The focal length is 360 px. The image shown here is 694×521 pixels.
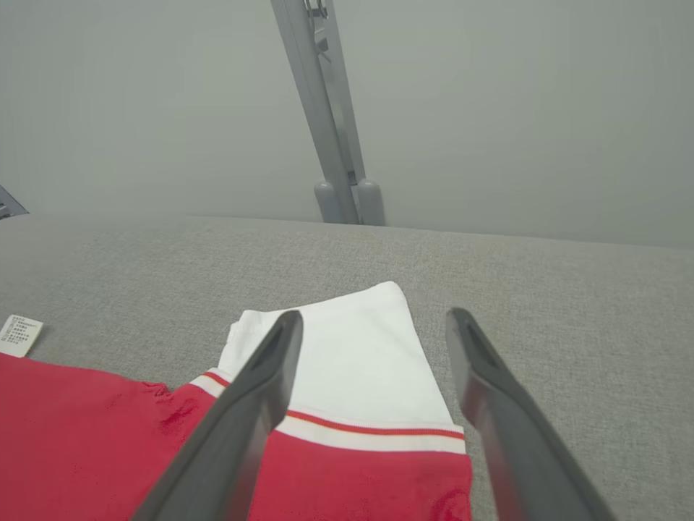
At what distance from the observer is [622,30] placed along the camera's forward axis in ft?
1.239

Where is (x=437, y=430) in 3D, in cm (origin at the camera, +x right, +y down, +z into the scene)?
(4.9, 9.4, 18.8)

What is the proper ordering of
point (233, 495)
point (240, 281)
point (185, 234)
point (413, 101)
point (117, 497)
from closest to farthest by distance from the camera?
point (233, 495) → point (117, 497) → point (240, 281) → point (185, 234) → point (413, 101)

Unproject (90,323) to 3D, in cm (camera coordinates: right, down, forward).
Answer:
(-22.7, 5.6, 32.4)

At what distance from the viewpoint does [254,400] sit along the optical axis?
0.075m

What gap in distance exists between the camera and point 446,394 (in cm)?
20.5

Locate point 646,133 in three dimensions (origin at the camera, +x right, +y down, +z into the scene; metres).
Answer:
(0.379, -0.162, 0.431)

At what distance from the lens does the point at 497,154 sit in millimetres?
521

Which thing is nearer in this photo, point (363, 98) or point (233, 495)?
point (233, 495)

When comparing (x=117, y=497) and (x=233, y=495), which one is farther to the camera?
(x=117, y=497)

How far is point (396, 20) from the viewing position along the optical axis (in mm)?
454

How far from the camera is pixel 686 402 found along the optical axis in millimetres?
175

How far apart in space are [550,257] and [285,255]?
23.5 centimetres

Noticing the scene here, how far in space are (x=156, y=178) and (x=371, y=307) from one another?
69.9 centimetres

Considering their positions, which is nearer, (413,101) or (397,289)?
(397,289)

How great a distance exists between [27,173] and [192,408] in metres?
1.036

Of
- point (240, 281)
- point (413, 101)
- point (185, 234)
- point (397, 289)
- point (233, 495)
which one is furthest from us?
point (413, 101)

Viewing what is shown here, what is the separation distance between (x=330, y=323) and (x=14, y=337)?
301 millimetres

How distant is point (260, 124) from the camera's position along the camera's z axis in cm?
61.2

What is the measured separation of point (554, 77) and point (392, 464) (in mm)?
474

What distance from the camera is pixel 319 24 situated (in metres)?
0.488

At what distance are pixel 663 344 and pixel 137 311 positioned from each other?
0.402m

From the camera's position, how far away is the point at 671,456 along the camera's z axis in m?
0.157
